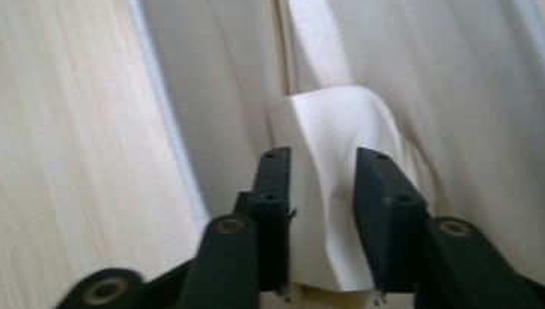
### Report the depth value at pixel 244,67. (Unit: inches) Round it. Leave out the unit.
7

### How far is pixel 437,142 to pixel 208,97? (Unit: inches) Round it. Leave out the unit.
5

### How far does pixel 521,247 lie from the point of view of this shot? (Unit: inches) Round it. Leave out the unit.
4

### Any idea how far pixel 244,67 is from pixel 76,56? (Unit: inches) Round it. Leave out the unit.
5

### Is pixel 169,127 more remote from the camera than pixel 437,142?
no

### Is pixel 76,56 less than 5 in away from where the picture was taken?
no

